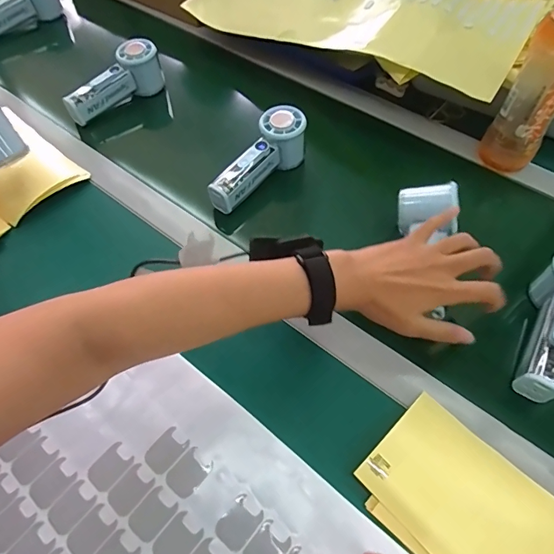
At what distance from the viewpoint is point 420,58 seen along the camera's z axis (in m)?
0.521

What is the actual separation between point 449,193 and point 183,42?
2.165ft

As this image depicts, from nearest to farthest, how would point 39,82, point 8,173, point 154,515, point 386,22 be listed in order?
1. point 154,515
2. point 8,173
3. point 386,22
4. point 39,82

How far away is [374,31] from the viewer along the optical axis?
0.562 m

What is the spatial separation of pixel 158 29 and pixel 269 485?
0.818 metres

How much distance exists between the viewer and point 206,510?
0.320 meters

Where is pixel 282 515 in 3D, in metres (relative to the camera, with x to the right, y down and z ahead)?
(0.004, 0.181, 0.320)

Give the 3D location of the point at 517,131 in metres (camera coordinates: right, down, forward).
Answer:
(0.281, -0.170, 0.491)

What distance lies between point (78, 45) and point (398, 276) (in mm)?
808

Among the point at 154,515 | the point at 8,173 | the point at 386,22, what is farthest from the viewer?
the point at 386,22

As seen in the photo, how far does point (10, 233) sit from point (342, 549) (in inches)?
18.46

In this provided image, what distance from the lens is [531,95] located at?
45.8 centimetres

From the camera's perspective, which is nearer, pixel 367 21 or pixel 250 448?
pixel 250 448

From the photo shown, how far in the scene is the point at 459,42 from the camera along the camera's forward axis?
530mm

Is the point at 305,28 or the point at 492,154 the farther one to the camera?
the point at 305,28

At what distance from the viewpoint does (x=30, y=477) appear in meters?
0.336

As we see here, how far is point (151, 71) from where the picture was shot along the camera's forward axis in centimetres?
62.5

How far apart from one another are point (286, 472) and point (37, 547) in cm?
19.0

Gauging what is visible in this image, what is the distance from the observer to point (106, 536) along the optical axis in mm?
308

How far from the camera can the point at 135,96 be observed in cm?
63.8

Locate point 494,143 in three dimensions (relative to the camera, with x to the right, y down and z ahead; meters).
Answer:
(0.267, -0.164, 0.517)

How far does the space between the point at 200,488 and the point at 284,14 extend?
0.610m
